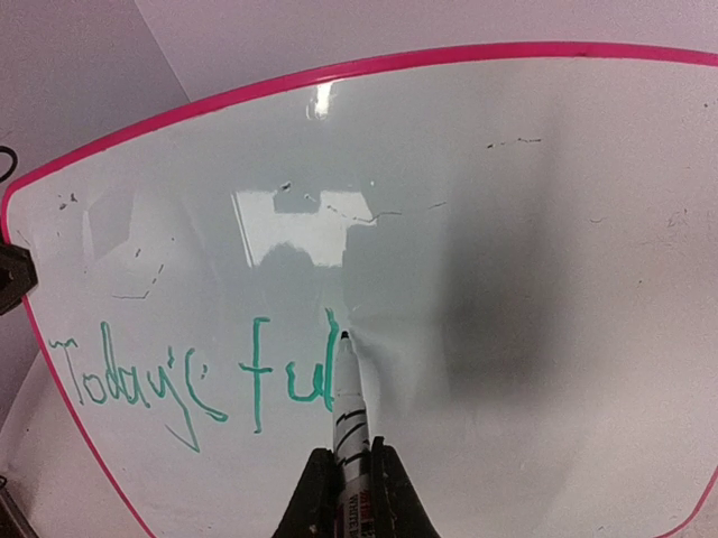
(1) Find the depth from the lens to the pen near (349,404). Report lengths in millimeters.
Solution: 116mm
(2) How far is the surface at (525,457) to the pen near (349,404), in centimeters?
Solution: 11.6cm
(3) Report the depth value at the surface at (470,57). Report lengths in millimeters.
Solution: 115mm
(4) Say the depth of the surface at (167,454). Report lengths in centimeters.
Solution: 20.0cm
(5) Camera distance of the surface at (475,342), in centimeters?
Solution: 15.0cm
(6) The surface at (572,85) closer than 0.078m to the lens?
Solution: no
